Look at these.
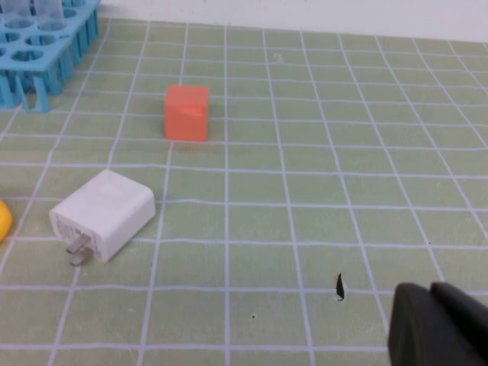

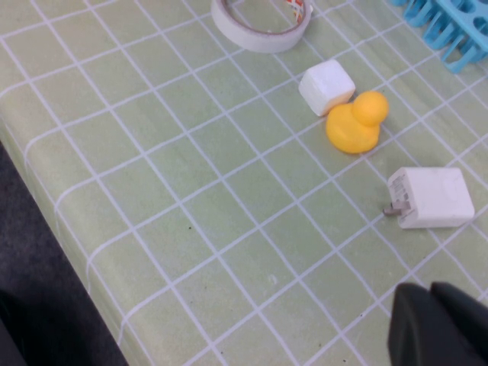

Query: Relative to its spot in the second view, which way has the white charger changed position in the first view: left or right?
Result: left
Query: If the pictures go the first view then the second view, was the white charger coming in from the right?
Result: no
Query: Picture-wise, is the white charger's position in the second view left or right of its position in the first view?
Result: right
